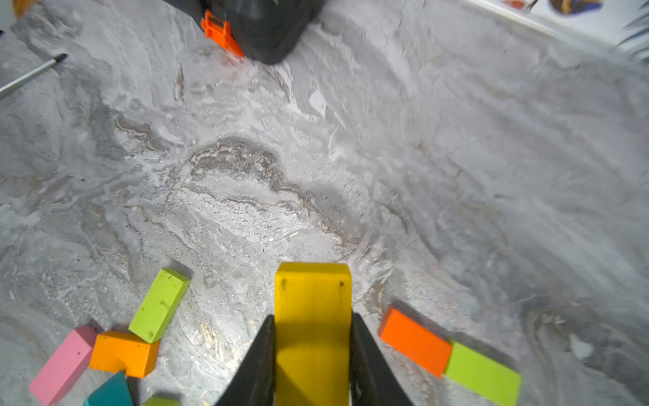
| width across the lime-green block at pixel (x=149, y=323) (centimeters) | 3.2 |
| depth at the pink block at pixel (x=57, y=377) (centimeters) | 22.2 |
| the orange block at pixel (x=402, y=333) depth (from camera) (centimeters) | 21.3 |
